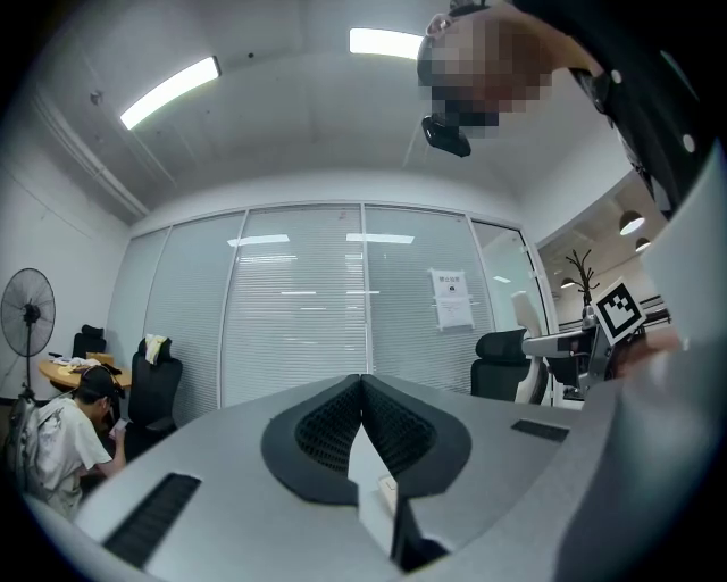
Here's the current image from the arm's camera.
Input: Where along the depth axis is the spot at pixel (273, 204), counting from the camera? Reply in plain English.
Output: 1.38 m or so.
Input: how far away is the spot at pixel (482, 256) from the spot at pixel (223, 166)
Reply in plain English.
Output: Approximately 3.16 m.
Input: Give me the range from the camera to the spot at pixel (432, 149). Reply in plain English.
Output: About 1.80 m.
